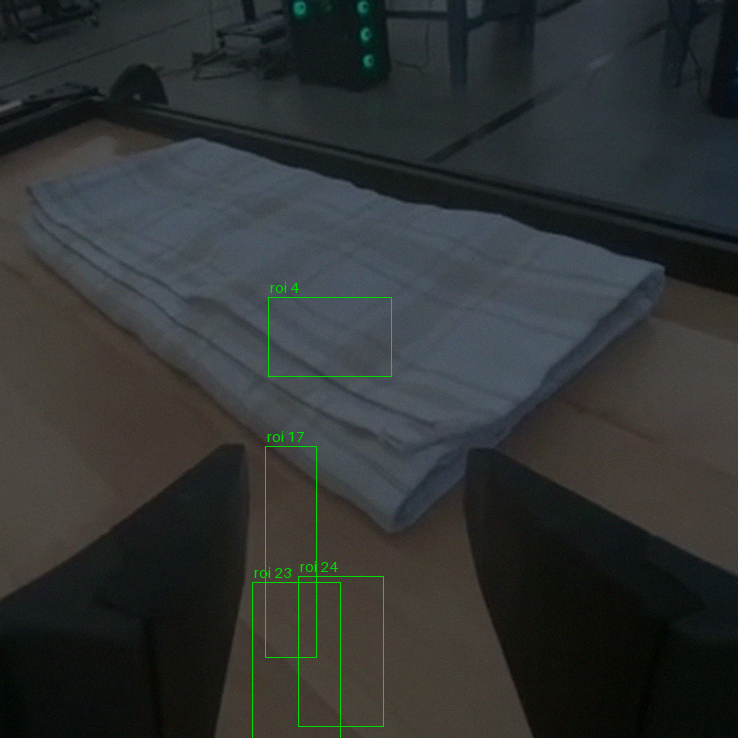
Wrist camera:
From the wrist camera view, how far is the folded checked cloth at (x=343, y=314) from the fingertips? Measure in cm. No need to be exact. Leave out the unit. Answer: 19
